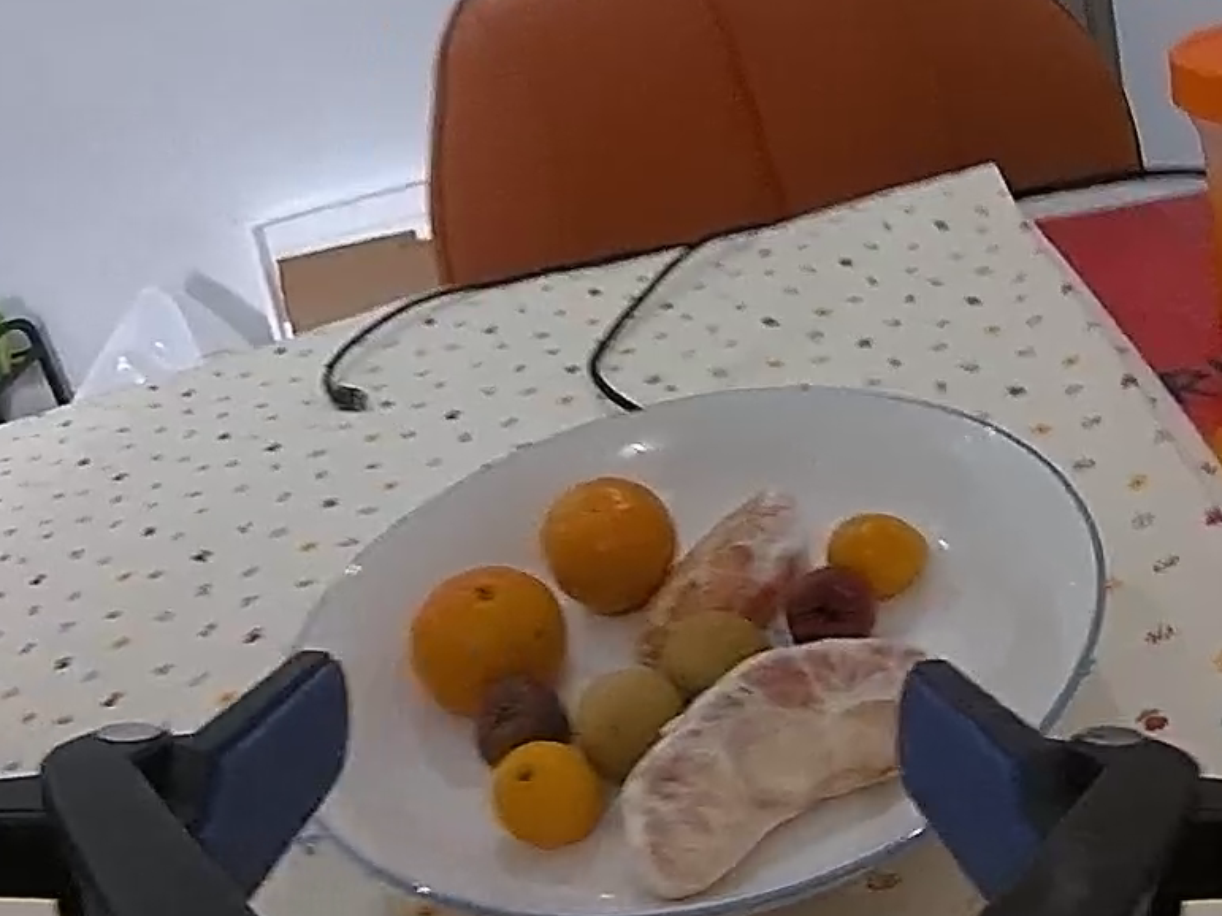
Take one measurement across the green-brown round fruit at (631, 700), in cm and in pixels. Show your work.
Real size ≈ 2.7 cm
Endpoints: (585, 755), (657, 670)
Size in the image = sqrt((657 - 585)^2 + (755 - 670)^2) = 111 px
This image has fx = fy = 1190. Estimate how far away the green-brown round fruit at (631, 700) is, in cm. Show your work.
Distance = focal length * real size / size in the image = 1190 * 2.7 / 111 = 28.9 cm
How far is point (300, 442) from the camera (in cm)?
52.6
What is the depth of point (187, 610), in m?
0.415
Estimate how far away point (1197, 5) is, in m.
1.372
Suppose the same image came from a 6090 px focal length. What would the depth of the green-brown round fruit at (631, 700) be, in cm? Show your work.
Distance = focal length * real size / size in the image = 6090 * 2.7 / 111 = 148.1 cm
